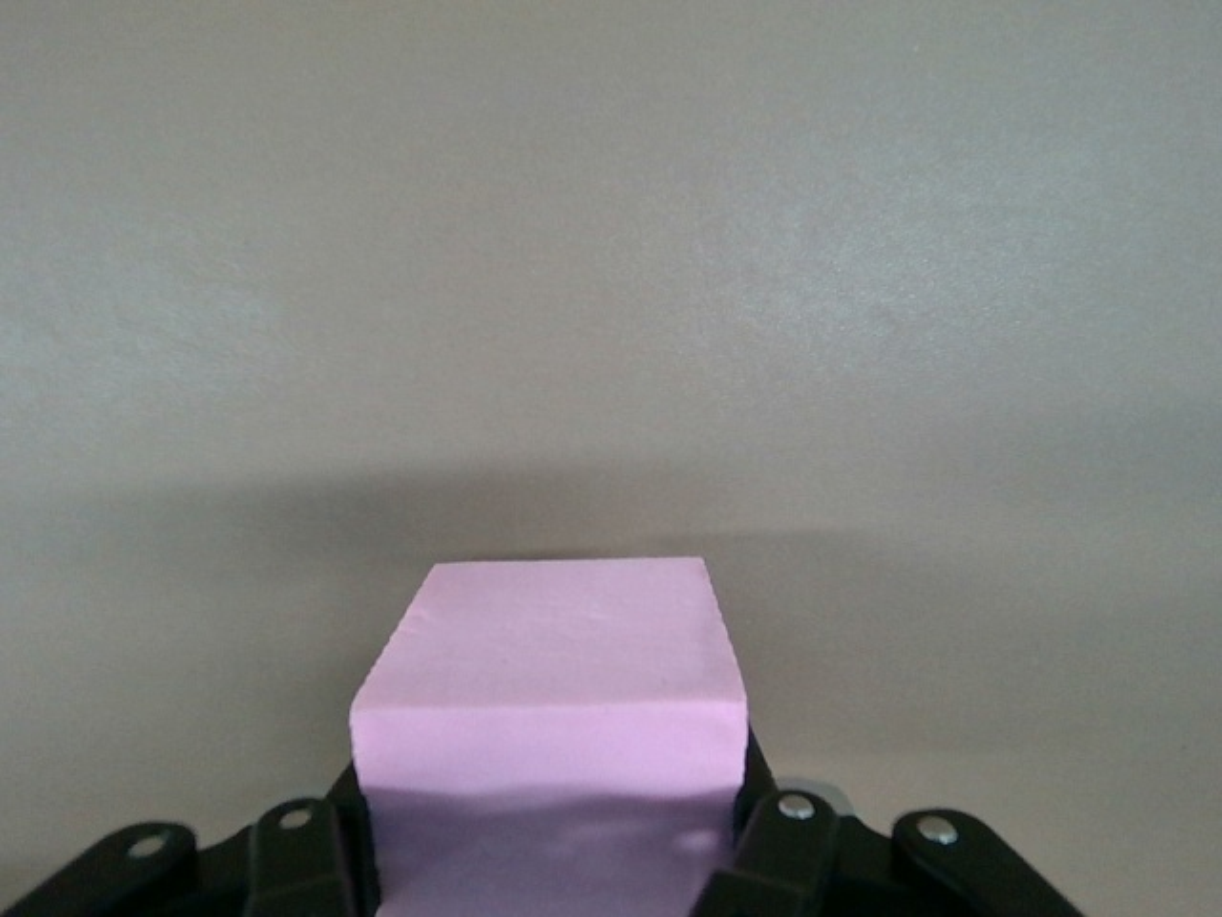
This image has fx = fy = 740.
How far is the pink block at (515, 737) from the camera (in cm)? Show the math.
Real span: about 6.0 cm
Edge pixels: (354, 737), (745, 737)
Span in pixels = 745 - 354 = 391 px
Depth = focal length * real span / span in pixels = 740 * 6.0 / 391 = 11.4 cm
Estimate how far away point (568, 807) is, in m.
0.112
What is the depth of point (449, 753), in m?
0.111
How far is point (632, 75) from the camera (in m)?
0.221
